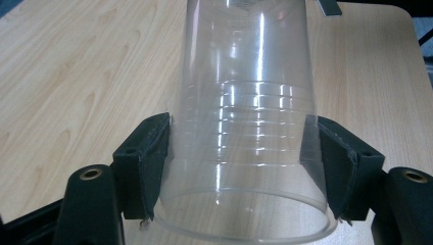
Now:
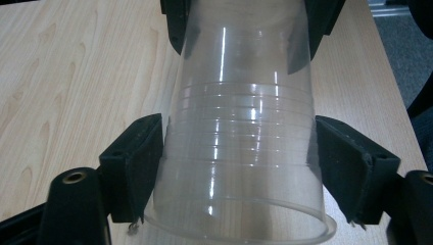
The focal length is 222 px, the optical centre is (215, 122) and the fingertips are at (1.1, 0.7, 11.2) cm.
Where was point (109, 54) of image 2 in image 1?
[162, 45]
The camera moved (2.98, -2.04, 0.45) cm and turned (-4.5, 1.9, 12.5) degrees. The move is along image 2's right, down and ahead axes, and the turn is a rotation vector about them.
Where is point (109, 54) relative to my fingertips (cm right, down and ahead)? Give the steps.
In image 1: (162, 45)
Lens distortion: small
Corrected for the turn = (162, 45) rotated by (4.5, -1.9, -12.5) degrees = (135, 39)
Disparity in x = 135 - 109 = 26 px
Pixels from centre = 135 - 215 = -80 px
Depth = (focal length * move right - pixels from centre * move ahead) / disparity = (222 * 2.98 - (-80) * 0.45) / 26 = (661.56 - (-36)) / 26 = 697.56 / 26 = 26.8 cm
Right of the camera = (x - centre x) * depth / focal length = (109 - 215) * 26.8 / 222 = -12.8 cm
Down from the camera = (y - centre y) * depth / focal length = (54 - 122) * 26.8 / 222 = -8.2 cm
From the fingertips = (right, down, depth) - fingertips = (-12.8, -8.2, 26.8) - (1.1, 0.7, 11.2) = (-13.9, -8.9, 15.6) cm
Between the fingers? no
